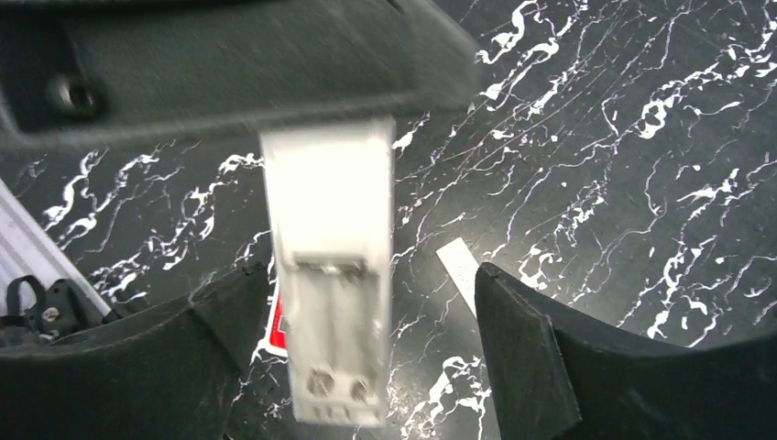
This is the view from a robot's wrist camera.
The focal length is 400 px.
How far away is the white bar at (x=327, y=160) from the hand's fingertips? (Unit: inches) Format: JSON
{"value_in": 2.7}

